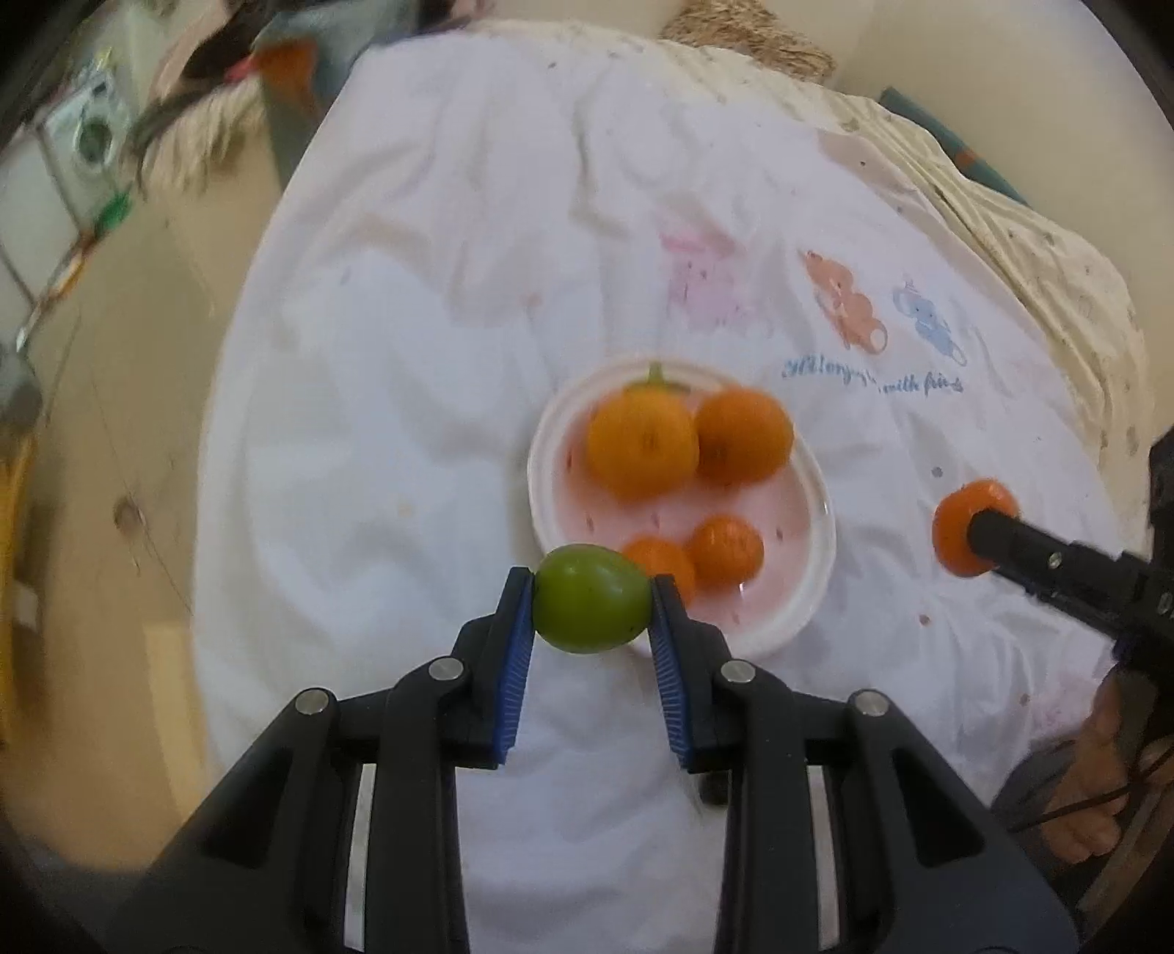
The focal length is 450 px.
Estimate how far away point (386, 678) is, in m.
0.18
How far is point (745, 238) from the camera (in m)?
0.40
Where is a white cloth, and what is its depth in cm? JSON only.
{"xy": [491, 220], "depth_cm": 32.4}
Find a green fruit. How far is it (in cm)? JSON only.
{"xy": [593, 597], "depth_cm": 10.8}
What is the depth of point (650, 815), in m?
0.18
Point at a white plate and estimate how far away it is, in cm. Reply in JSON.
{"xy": [776, 624], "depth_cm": 22.9}
